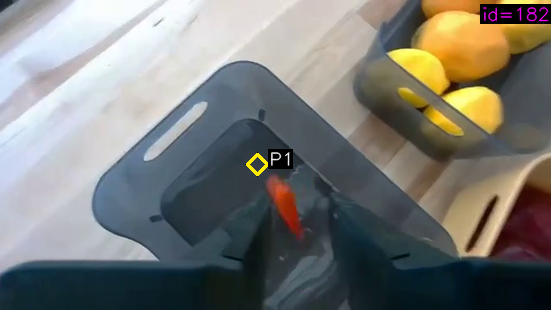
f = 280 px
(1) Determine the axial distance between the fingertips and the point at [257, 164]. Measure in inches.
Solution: 5.4 inches
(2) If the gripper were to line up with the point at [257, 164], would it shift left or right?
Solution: left
